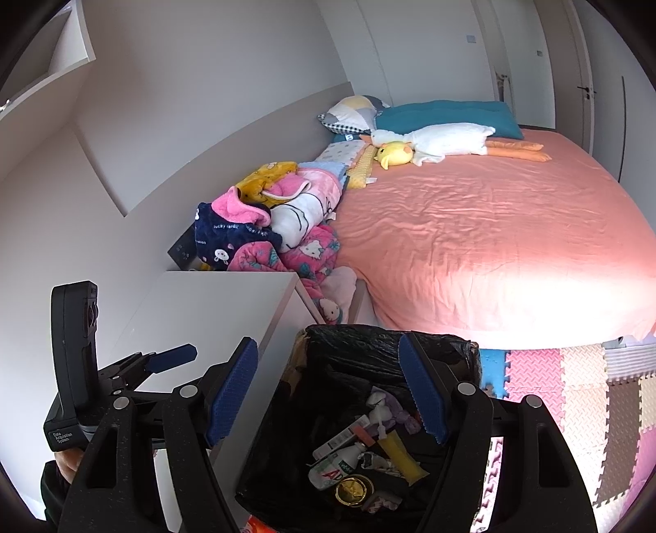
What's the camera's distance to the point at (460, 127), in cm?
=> about 107.7cm
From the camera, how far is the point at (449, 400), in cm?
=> about 7.5cm
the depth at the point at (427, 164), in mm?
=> about 1174mm
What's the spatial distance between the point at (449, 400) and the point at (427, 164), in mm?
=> about 1361mm
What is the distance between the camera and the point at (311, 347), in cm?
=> about 47.7cm
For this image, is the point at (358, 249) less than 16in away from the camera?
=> nope
